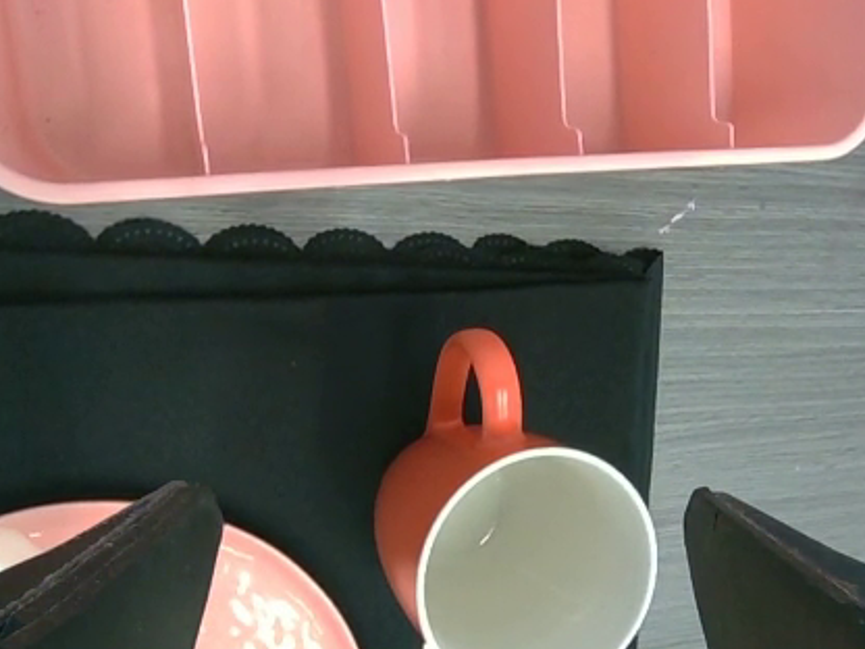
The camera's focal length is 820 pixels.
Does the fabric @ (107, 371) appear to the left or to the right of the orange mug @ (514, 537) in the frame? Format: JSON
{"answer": "left"}

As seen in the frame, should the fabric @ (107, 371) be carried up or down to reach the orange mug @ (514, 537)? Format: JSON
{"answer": "down"}

